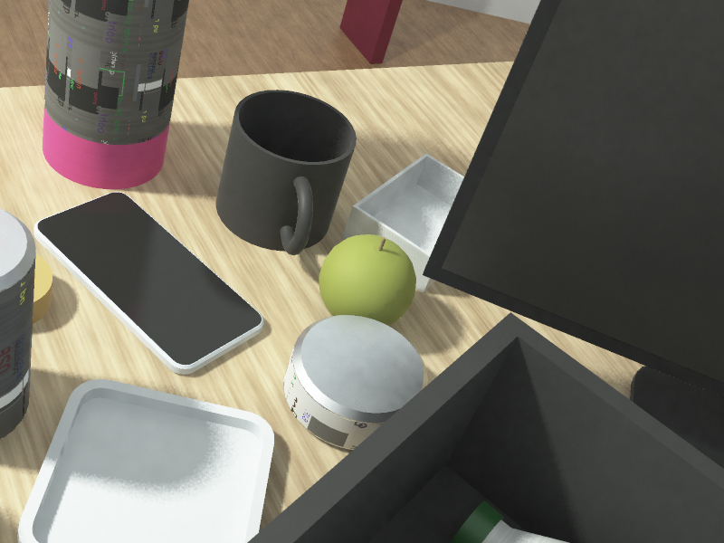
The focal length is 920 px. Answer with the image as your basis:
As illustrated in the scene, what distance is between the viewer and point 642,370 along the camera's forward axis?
65.9 centimetres

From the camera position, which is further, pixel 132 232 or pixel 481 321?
pixel 481 321

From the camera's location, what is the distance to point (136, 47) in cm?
58.8

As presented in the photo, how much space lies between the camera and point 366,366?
555 mm

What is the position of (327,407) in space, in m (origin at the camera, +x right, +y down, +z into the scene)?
(-0.020, 0.078, 0.528)

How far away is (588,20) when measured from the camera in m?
0.45

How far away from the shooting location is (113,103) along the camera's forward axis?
0.61 m

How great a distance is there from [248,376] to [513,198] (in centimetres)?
19.6

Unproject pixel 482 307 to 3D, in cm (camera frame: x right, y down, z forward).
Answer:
(8.9, 2.6, 67.7)

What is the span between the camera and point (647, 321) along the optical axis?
0.54 metres

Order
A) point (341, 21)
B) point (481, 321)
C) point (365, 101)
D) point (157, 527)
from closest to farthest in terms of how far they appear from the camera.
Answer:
1. point (157, 527)
2. point (481, 321)
3. point (365, 101)
4. point (341, 21)

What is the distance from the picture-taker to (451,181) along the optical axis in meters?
0.74

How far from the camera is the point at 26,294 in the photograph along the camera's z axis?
43.6 cm

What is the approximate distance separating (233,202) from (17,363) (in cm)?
22.6

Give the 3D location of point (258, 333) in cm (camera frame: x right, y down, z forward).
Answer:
(-6.7, 4.0, 59.6)

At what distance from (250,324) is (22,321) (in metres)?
0.17

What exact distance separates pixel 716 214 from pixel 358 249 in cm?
21.9

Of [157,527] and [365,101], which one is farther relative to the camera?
[365,101]

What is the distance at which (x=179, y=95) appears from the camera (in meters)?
0.77

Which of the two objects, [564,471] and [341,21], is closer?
[564,471]

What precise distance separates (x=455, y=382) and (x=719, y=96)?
19.0 centimetres

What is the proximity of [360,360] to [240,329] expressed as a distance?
0.274 ft

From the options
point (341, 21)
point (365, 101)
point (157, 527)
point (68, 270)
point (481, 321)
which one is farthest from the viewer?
point (341, 21)
